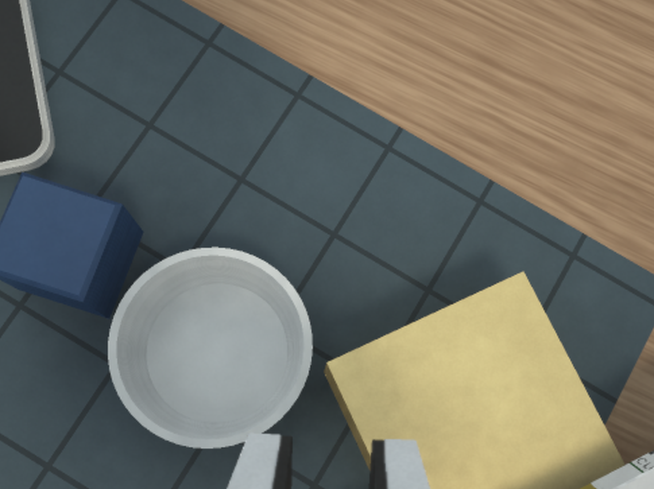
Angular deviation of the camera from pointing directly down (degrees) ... 16°
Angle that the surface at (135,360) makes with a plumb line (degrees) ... 23°
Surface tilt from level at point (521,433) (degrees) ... 0°
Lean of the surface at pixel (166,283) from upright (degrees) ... 19°
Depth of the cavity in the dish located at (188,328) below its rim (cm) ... 1.7 centimeters
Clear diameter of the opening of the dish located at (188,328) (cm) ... 6.0 centimeters
